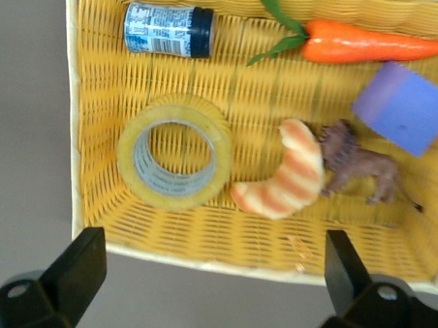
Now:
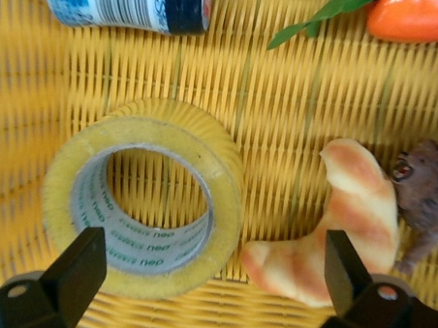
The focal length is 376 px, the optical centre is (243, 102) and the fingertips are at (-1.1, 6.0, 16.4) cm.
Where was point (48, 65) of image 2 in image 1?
[116, 73]
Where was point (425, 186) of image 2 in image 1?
[336, 145]
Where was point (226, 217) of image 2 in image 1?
[222, 162]
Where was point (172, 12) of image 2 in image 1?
[194, 47]
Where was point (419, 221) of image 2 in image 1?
[333, 166]
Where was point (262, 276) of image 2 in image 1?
[243, 201]
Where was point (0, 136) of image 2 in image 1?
[90, 115]
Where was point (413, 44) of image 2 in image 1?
[332, 63]
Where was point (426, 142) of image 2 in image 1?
[339, 120]
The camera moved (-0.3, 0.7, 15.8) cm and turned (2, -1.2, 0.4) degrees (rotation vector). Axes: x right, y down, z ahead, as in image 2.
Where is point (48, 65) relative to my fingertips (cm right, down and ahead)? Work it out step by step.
Match in image 1: (116, 73)
Lens distortion: small
Without the rotation = (116, 73) rotated by (-2, 1.2, -0.4) degrees = (125, 87)
Parallax in x = 125 - 48 = 77 px
Pixels from centre = 125 - 243 = -118 px
Depth = (focal length × move right - pixels from centre × move ahead) / parallax = (376 × (-0.3) - (-118) × 15.8) / 77 = (-112.8 - (-1864.4)) / 77 = 1751.6 / 77 = 22.7 cm
Right of the camera = (x - centre x) × depth / focal length = (48 - 243) × 22.7 / 376 = -11.8 cm
Down from the camera = (y - centre y) × depth / focal length = (65 - 102) × 22.7 / 376 = -2.2 cm
Offset = (right, down, depth) - fingertips = (-11.8, -2.2, 22.7) - (-1.1, 6.0, 16.4) = (-10.7, -8.2, 6.3) cm
Between the fingers? no
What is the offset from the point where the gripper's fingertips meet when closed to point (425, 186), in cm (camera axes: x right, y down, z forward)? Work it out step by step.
Match in image 1: (336, 145)
Lens distortion: small
Without the rotation = (336, 145) rotated by (-2, 1.2, -0.4) degrees = (345, 158)
Parallax in x = 345 - 425 = -80 px
Pixels from centre = 345 - 243 = 102 px
Depth = (focal length × move right - pixels from centre × move ahead) / parallax = (376 × (-0.3) - 102 × 15.8) / (-80) = (-112.8 - 1611.6) / (-80) = -1724.4 / (-80) = 21.6 cm
Right of the camera = (x - centre x) × depth / focal length = (425 - 243) × 21.6 / 376 = 10.5 cm
Down from the camera = (y - centre y) × depth / focal length = (186 - 102) × 21.6 / 376 = 4.8 cm
Offset = (right, down, depth) - fingertips = (10.5, 4.8, 21.6) - (-1.1, 6.0, 16.4) = (11.6, -1.2, 5.2) cm
Between the fingers? no
